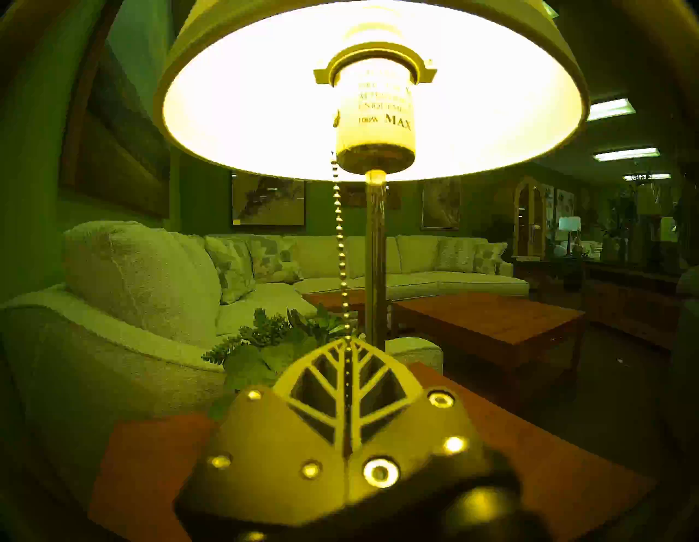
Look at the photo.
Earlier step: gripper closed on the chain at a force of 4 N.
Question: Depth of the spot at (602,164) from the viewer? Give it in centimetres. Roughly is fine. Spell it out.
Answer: four hundred twenty-nine centimetres

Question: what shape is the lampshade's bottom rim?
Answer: round, looks like an ellipse here

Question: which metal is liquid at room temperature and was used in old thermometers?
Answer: mercury

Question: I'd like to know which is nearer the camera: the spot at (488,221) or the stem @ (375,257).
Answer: the stem @ (375,257)

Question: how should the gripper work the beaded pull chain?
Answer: Pinch it lightly and tug straight down, then let go so the lamp doesn't tip.

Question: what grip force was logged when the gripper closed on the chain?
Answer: It was logged at 4 N.

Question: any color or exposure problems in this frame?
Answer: strong yellow-green tint, shade interior blown out

